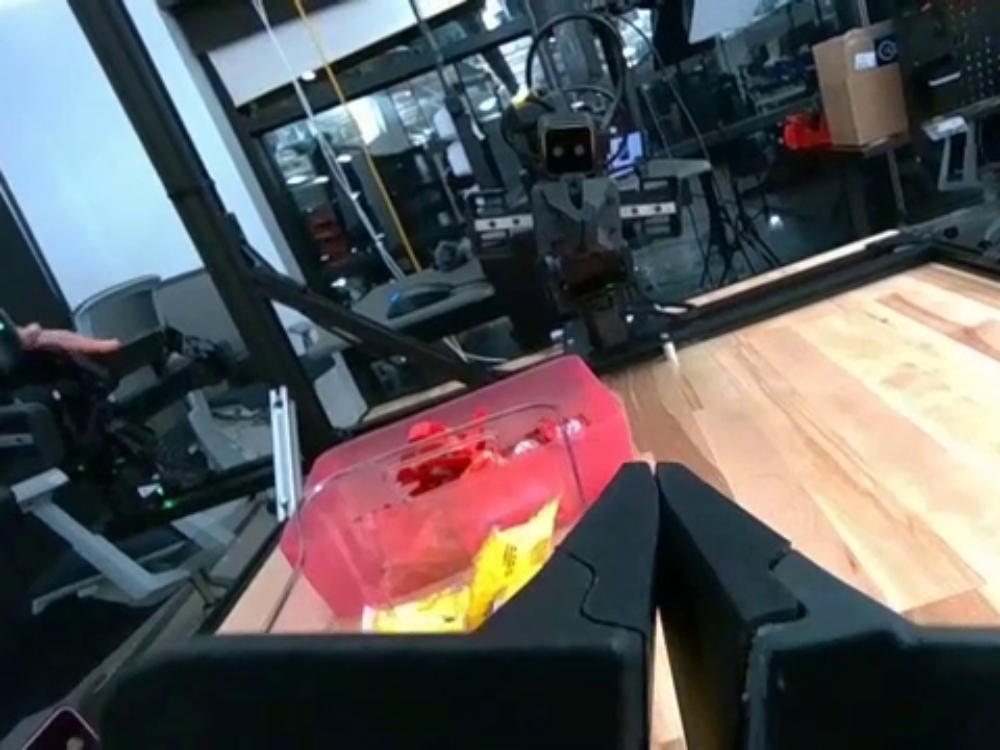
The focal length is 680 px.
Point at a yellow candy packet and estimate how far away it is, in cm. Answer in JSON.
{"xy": [515, 548], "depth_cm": 36.7}
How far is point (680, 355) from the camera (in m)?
0.75
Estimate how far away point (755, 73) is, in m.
3.50
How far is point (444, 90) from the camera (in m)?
3.46
